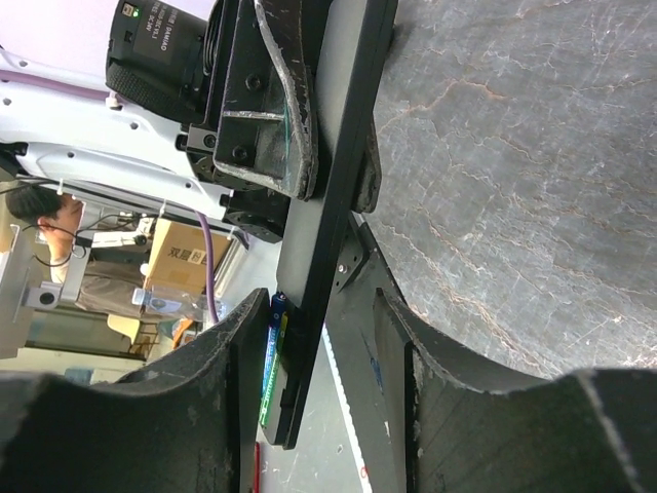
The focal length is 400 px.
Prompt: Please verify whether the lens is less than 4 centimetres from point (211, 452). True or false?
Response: false

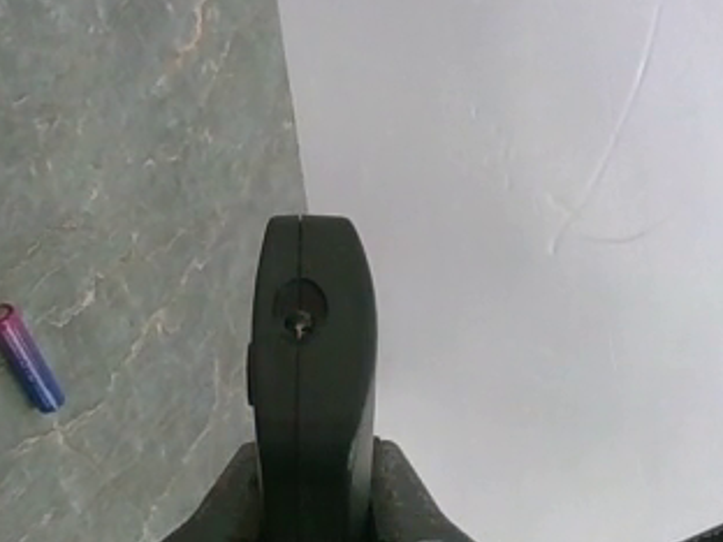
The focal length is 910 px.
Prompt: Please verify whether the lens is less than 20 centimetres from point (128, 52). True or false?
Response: false

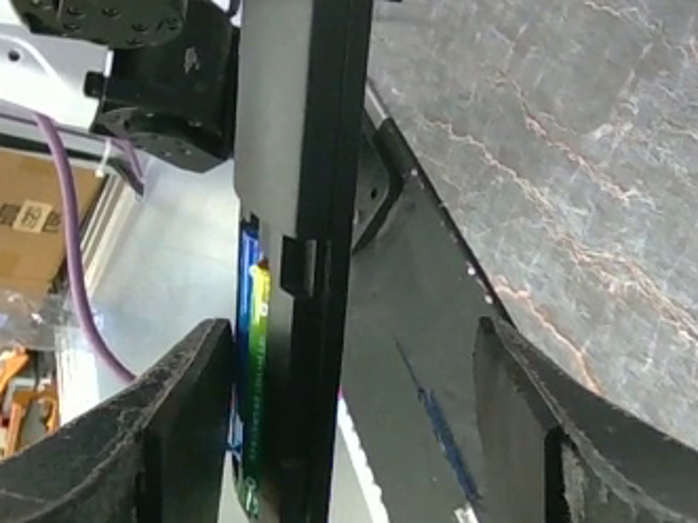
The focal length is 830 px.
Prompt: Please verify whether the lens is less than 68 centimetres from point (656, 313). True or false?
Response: true

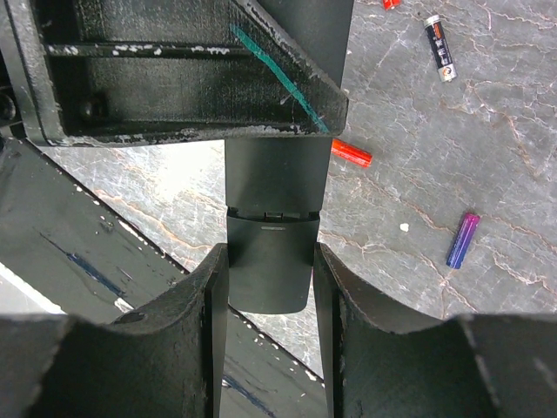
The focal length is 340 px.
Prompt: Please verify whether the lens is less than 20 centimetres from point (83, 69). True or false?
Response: true

